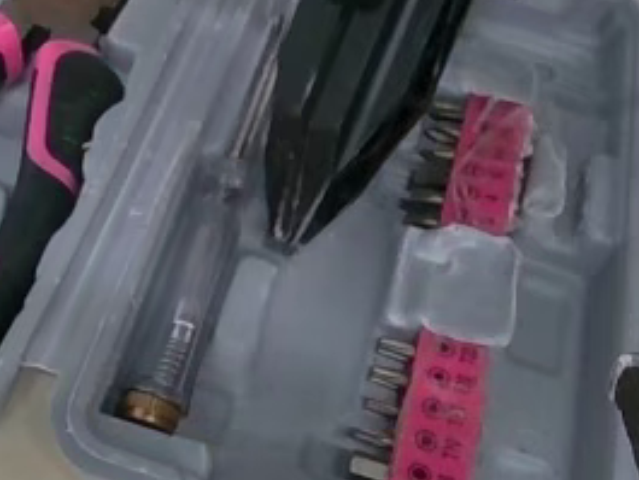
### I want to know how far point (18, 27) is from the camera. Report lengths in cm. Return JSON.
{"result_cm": 23.8}

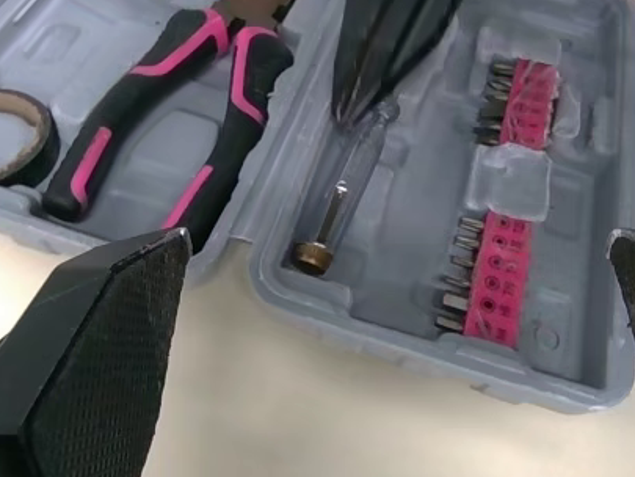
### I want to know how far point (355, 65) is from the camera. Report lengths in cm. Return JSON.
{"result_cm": 20.2}

